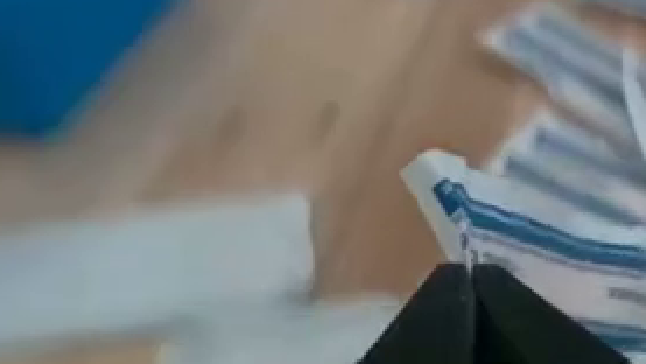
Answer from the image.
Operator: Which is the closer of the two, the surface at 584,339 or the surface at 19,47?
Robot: the surface at 584,339
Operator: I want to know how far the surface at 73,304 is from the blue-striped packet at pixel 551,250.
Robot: 0.115 m or so.
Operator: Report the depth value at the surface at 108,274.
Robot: Approximately 0.191 m.
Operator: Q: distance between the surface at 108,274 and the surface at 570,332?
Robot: roughly 0.136 m
